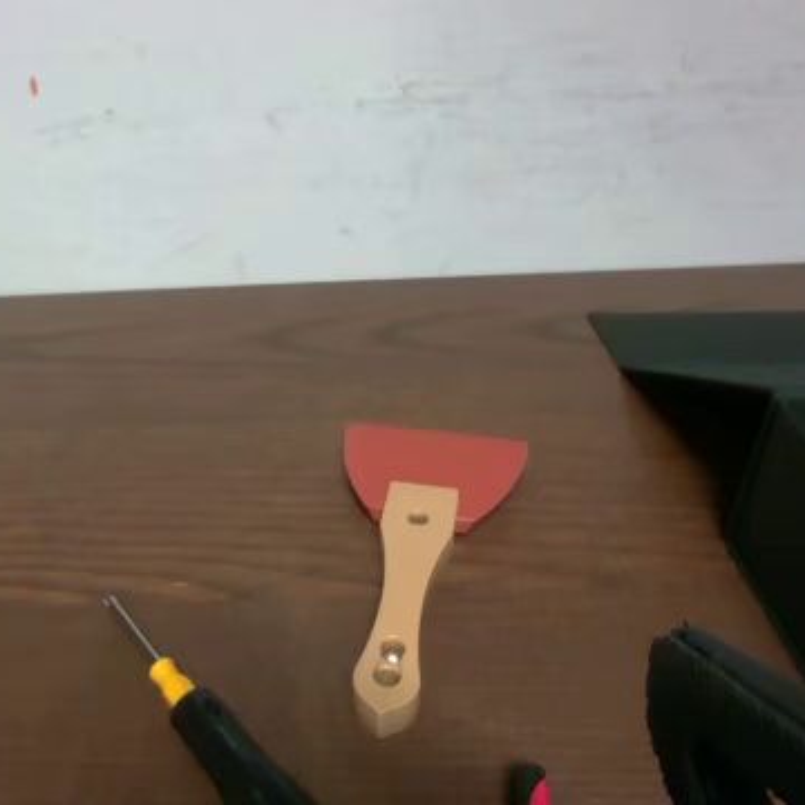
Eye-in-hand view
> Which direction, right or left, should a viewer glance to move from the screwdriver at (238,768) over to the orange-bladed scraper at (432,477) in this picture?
right
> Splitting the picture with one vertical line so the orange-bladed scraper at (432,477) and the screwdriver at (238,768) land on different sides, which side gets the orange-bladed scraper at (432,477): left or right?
right
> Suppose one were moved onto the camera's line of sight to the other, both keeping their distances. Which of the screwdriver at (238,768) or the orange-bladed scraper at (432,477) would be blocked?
the orange-bladed scraper
